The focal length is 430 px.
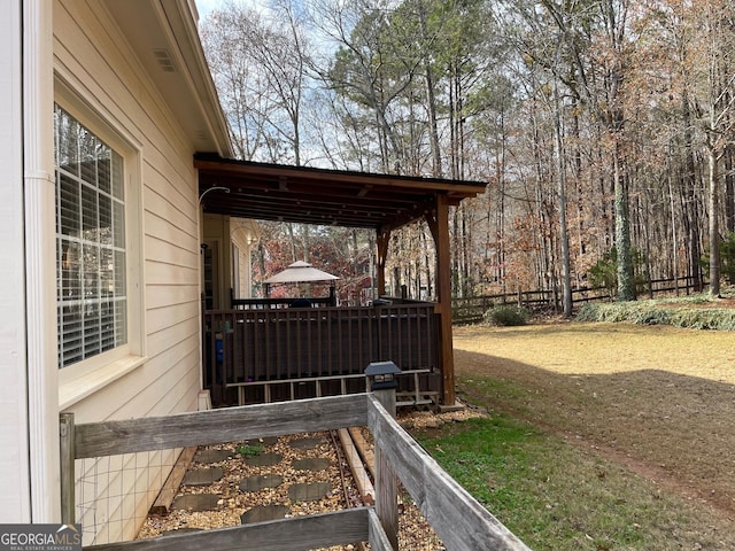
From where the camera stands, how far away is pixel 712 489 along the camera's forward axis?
11.9 ft

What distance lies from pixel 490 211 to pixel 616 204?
7.44 metres

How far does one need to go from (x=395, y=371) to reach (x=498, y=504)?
1912mm

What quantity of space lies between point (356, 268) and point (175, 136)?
830 inches

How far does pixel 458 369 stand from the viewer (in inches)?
337

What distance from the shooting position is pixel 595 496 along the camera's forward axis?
3420 millimetres

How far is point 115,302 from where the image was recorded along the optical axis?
2.63 meters

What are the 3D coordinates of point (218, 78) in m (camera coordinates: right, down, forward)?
(-6.33, -8.39, 18.33)

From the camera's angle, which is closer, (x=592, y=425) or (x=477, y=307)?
(x=592, y=425)

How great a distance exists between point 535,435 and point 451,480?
4.25 metres

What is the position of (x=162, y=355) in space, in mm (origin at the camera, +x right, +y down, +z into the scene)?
(-1612, 628, 3383)

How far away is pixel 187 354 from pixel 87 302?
7.59 ft

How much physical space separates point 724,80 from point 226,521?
1717cm

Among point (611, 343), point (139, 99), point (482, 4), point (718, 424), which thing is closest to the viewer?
point (139, 99)

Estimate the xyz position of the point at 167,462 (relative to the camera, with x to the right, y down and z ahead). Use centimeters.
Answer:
(-163, 152, 350)

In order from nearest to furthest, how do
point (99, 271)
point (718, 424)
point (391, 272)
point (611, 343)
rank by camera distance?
point (99, 271) → point (718, 424) → point (611, 343) → point (391, 272)

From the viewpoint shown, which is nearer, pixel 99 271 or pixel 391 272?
pixel 99 271

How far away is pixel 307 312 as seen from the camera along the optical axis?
17.4 ft

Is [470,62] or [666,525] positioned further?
[470,62]

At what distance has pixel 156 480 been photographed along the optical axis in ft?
10.4

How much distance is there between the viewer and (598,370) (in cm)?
801

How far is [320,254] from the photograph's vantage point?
2498cm

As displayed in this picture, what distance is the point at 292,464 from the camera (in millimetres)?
3861
